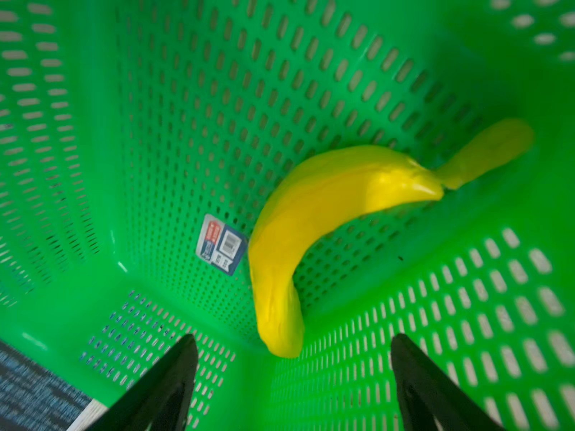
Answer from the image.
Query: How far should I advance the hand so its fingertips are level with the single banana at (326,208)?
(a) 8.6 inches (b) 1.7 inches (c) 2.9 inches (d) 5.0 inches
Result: (b) 1.7 inches
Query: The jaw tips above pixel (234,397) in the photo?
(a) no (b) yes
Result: (b) yes
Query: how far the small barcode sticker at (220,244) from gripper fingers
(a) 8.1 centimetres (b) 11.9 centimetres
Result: (b) 11.9 centimetres
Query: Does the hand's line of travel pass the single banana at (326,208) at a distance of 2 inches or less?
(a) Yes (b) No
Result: (a) Yes
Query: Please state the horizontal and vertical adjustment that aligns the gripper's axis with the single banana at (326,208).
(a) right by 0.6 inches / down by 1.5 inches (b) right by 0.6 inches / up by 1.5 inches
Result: (b) right by 0.6 inches / up by 1.5 inches
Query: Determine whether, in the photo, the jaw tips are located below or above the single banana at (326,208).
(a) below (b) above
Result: (a) below
